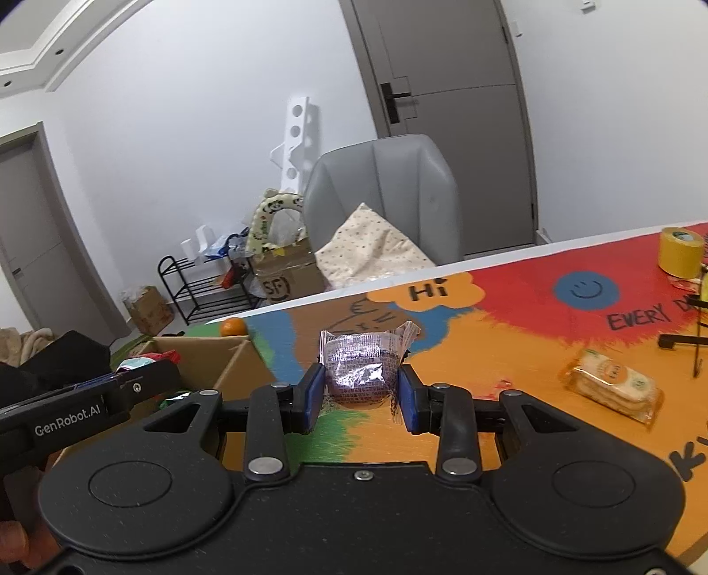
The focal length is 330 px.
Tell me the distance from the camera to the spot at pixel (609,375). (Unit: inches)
about 8.6 in
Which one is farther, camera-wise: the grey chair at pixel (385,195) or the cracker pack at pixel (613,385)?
the grey chair
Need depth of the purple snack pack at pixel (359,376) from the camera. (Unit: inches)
about 5.1 in
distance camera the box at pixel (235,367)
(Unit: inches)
about 9.6 in
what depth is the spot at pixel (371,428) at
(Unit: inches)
about 11.1 in
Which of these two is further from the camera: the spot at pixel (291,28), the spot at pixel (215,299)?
the spot at pixel (215,299)
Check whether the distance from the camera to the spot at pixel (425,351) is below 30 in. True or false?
true
